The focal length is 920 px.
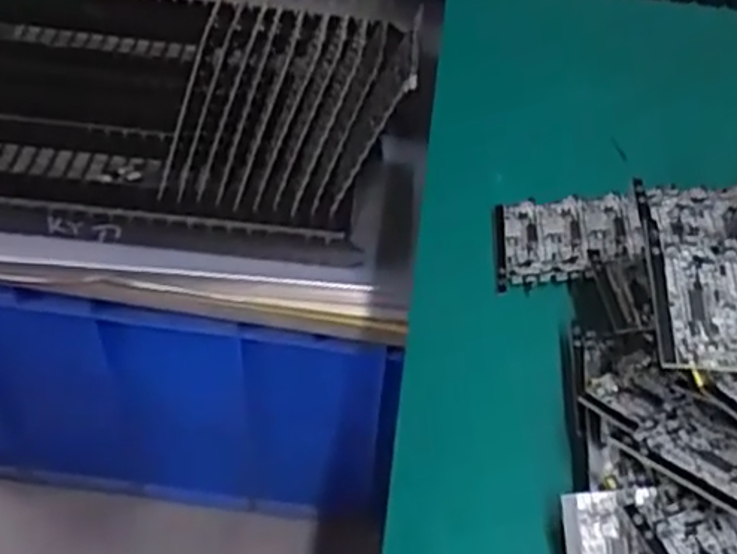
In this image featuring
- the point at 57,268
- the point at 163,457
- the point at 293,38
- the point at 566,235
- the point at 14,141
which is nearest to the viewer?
the point at 566,235

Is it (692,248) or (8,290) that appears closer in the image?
(692,248)

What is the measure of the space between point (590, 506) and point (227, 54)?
0.533 meters

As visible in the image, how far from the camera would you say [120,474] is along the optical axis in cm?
104.9

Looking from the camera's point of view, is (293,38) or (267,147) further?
(267,147)

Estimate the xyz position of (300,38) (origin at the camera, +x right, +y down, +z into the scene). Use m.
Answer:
(-0.050, -0.176, 0.672)

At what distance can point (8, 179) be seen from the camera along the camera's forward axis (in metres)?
0.755

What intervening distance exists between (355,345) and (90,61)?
37.0 centimetres

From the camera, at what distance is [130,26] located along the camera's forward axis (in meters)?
0.982

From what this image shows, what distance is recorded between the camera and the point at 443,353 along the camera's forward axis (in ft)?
1.041

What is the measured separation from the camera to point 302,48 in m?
0.683

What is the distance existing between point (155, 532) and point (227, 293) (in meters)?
0.415

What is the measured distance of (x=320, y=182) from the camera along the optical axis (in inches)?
29.24

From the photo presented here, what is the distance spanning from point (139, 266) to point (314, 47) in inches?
8.82

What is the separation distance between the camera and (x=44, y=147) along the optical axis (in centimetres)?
82.4

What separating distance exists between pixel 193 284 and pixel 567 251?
0.474 m

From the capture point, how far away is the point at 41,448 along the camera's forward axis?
101.7cm

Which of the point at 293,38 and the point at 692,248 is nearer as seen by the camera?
the point at 692,248

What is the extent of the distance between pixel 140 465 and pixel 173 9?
1.611ft

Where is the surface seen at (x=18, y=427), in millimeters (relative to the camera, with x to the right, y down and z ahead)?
(-359, 154, 989)

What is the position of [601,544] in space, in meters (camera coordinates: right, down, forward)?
(0.062, 0.071, 0.245)

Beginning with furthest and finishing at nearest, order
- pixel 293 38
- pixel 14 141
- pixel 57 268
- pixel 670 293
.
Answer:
pixel 14 141 > pixel 57 268 > pixel 293 38 > pixel 670 293

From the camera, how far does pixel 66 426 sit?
0.983 meters
